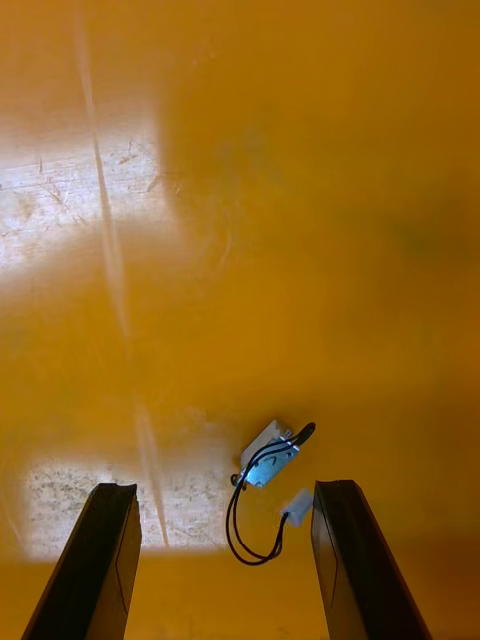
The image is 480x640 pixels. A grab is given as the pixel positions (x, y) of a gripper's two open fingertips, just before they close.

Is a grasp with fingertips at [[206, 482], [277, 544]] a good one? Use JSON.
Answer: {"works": false, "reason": "slips"}

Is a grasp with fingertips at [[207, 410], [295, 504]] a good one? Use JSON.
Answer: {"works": true}

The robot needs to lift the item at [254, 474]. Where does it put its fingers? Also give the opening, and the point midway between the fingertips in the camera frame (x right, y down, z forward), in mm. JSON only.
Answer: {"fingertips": [[228, 423], [296, 480]], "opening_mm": 34, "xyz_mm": [12, 51, 142]}

